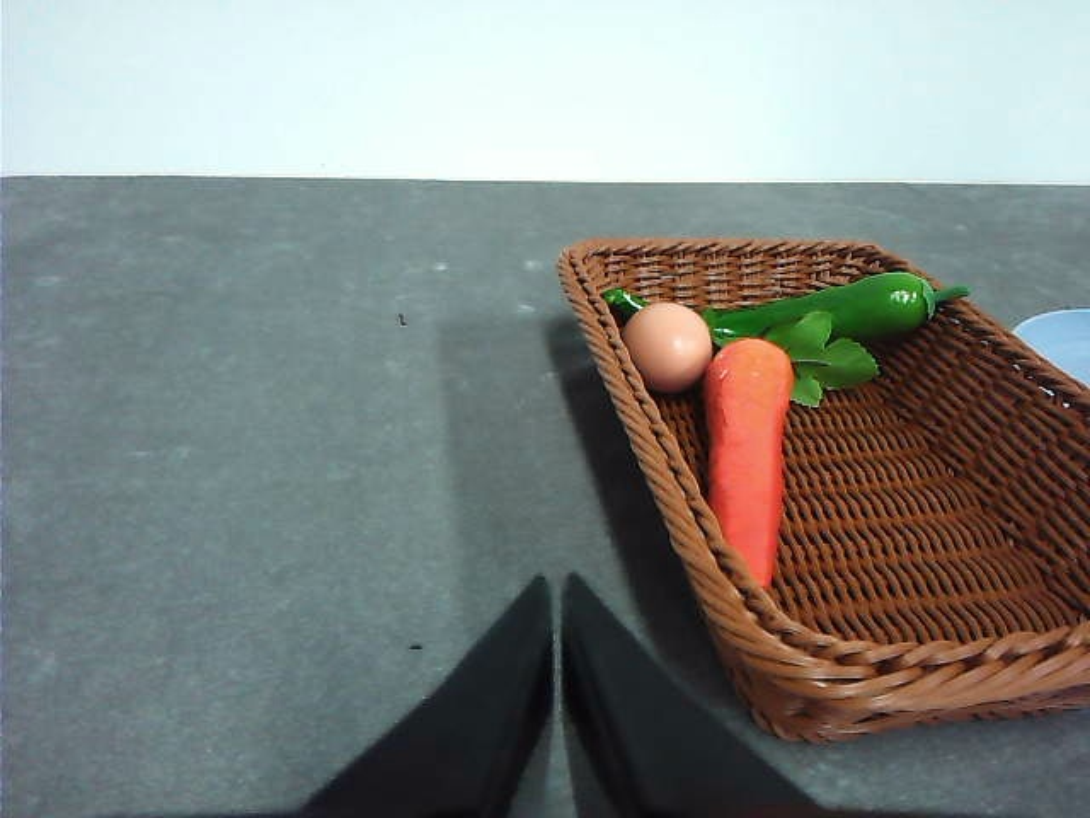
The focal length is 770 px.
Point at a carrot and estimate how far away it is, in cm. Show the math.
Position in the image: (751, 375)
Opposite edges: (711, 461), (782, 461)
Span in pixels = 782 − 711 = 71 px
Real span ≈ 2.8 cm
Depth = focal length × real span ÷ span in pixels = 770 × 2.8 ÷ 71 = 30.4 cm
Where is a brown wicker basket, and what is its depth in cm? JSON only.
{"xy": [929, 595], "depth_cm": 28.5}
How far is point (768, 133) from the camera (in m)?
0.742
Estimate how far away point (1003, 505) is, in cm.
32.5
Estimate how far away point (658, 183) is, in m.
0.748
